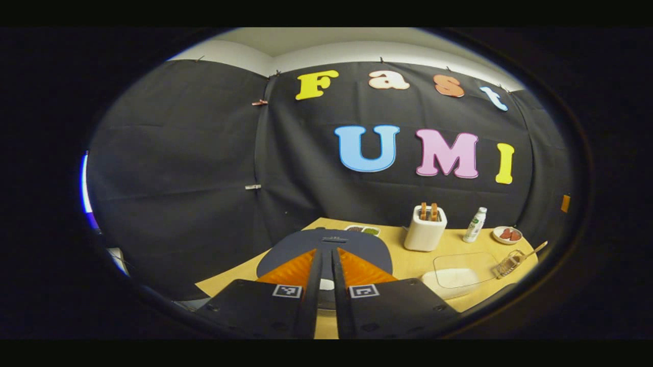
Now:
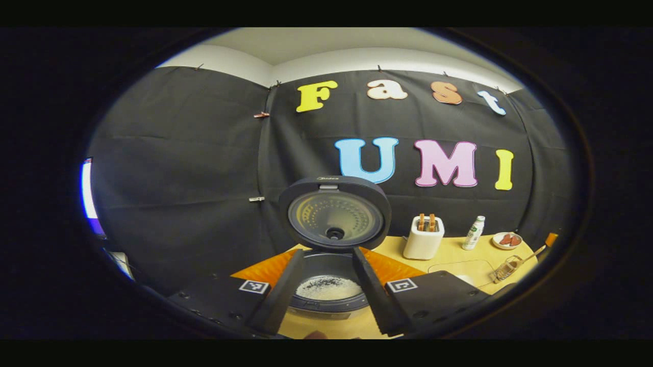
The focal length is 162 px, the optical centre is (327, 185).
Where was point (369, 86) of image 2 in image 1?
[371, 76]
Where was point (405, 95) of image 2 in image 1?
[407, 85]
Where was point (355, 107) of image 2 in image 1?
[356, 95]
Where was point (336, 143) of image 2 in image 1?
[336, 130]
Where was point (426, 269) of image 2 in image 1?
[430, 262]
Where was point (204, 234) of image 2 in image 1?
[199, 224]
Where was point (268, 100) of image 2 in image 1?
[267, 89]
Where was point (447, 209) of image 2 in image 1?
[448, 200]
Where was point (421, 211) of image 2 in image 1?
[422, 200]
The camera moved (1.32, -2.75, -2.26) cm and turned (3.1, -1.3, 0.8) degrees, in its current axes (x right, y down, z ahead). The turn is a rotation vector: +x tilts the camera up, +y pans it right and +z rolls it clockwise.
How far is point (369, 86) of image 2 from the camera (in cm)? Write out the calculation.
In image 1: (371, 76)
Lens distortion: too large to triangulate
Depth ≈ 74.5 cm
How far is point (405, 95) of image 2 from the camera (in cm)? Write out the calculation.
In image 1: (407, 85)
Lens distortion: too large to triangulate
Depth ≈ 68.7 cm
